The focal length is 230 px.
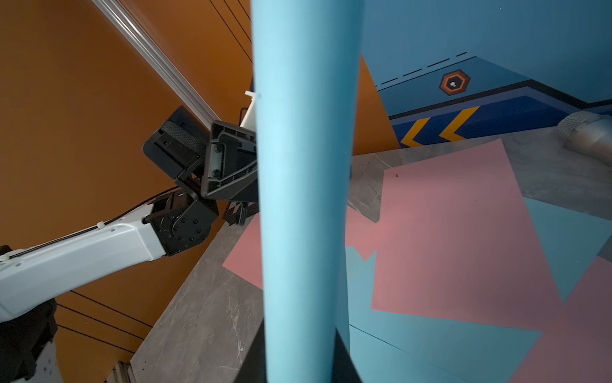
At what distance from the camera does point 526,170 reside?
371mm

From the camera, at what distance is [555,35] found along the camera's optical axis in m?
0.333

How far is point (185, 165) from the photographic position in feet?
0.937

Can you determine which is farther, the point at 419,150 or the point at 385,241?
the point at 419,150

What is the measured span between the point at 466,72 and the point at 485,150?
5.31 inches

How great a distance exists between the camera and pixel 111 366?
652mm

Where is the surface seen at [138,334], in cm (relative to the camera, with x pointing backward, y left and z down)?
(-69.9, 51.9, 41.3)

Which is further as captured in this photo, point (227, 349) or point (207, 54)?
point (207, 54)

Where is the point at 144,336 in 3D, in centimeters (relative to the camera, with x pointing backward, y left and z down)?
(-70.8, 50.9, 42.5)

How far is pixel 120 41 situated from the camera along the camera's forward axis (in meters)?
0.677

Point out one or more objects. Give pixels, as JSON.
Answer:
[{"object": "metal cylinder", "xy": [601, 136]}, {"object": "light blue paper", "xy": [302, 201]}]

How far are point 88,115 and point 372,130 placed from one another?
2.572 feet

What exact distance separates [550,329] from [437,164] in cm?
28.8

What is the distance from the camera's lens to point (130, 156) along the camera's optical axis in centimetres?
69.2

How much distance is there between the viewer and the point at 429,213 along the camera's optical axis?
41.7cm

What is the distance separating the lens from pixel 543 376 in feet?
0.783

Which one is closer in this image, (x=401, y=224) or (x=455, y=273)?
(x=455, y=273)

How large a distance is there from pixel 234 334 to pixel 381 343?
0.315 m
